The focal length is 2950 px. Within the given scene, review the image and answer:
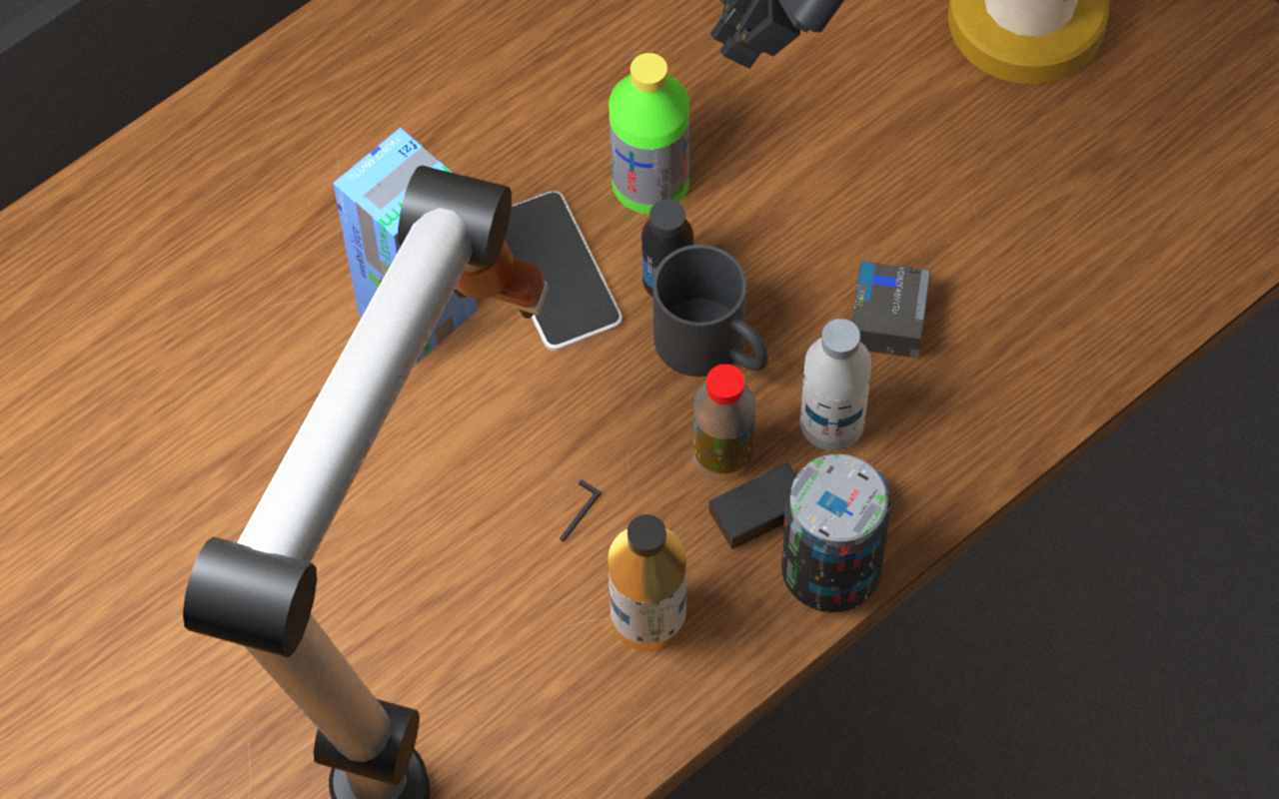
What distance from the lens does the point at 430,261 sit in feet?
6.457

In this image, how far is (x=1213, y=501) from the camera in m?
3.433

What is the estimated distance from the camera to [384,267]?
238.3 centimetres

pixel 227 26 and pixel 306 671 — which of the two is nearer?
pixel 306 671

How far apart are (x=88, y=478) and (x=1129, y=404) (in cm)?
87.1

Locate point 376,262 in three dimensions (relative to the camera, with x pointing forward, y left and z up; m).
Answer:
(2.390, 0.213, 0.111)

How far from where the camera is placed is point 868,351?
250.0cm

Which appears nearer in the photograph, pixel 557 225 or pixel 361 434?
pixel 361 434

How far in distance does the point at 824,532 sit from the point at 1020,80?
0.554 m

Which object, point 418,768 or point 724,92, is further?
point 724,92

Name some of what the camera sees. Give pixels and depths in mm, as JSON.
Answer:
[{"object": "bottle", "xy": [647, 584], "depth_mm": 2271}, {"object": "block", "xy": [753, 506], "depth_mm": 2410}]

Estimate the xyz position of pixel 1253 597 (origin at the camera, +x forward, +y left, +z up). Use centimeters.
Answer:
(337.6, -70.2, -22.7)

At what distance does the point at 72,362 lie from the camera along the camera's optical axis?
8.220 ft

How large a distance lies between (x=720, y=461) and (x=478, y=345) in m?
0.245

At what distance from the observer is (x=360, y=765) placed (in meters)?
2.187

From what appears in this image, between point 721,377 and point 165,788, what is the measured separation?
1.791 ft

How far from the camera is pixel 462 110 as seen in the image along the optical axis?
103.15 inches

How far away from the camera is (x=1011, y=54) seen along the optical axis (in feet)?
8.528
